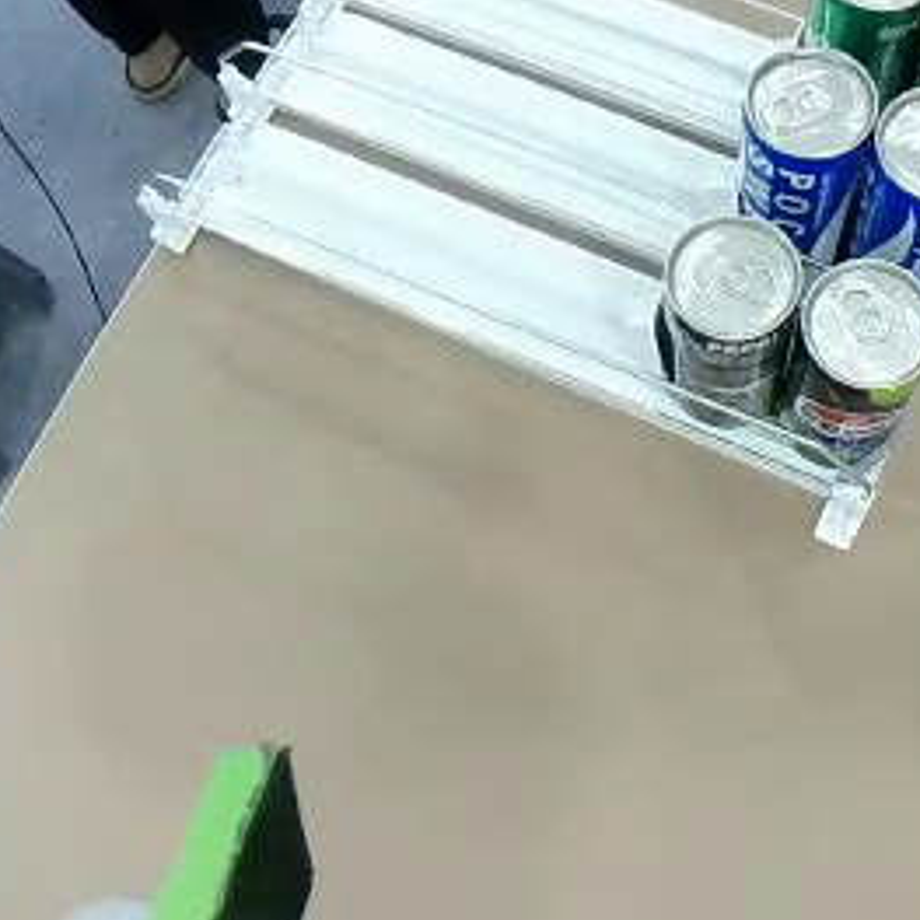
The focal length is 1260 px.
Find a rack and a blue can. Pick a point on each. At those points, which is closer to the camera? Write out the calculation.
Rack: pixel (480, 134), depth ≈ 62.7 cm
Blue can: pixel (809, 106), depth ≈ 47.3 cm
Comparison: 47.3 < 62.7
Closer to the camera: blue can
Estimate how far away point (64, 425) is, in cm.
58.9
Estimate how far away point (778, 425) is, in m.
0.56
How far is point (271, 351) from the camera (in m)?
0.60
